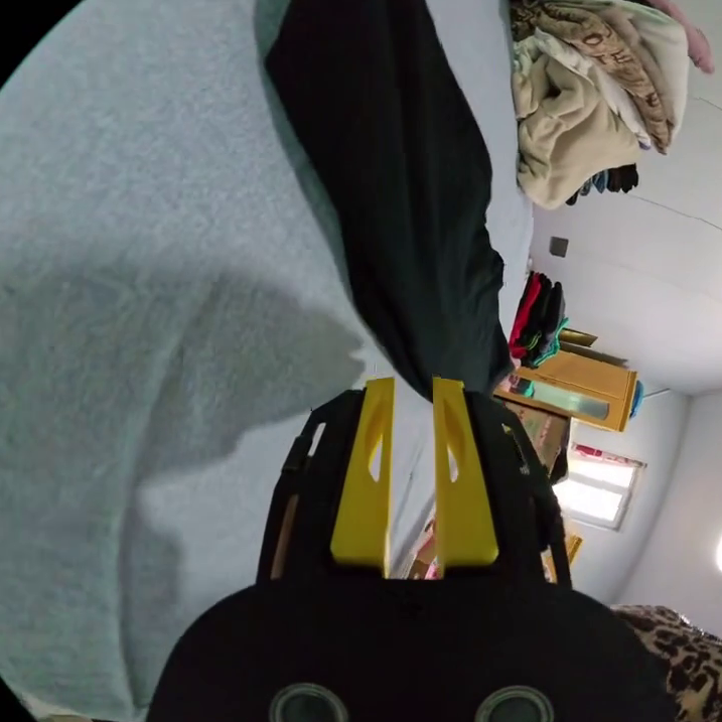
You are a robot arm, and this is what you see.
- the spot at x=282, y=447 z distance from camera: 0.17 m
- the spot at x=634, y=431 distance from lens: 2.13 m
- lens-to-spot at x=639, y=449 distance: 2.06 m
